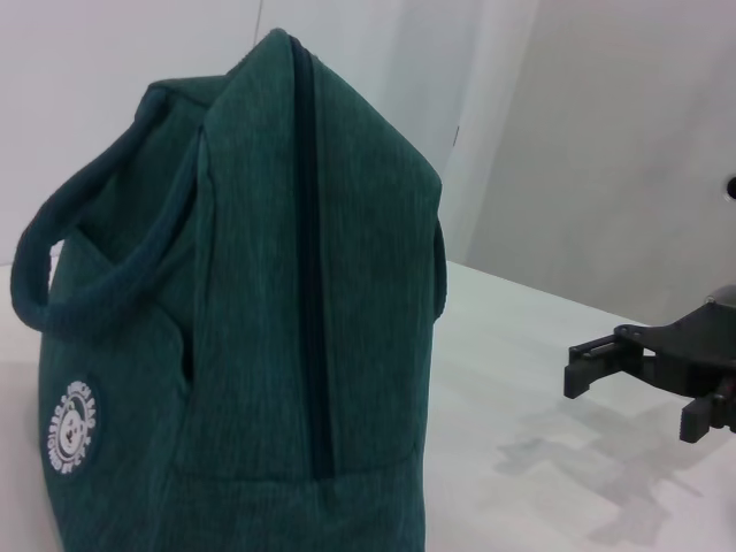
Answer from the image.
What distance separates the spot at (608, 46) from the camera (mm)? It's 1403 mm away.
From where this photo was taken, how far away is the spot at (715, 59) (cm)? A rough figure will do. Maybe 135 cm.
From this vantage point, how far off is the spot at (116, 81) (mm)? It's about 572 mm away.
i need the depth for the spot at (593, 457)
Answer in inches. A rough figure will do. Looks like 17 in.
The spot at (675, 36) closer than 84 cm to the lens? No.
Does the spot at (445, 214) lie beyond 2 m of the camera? No.
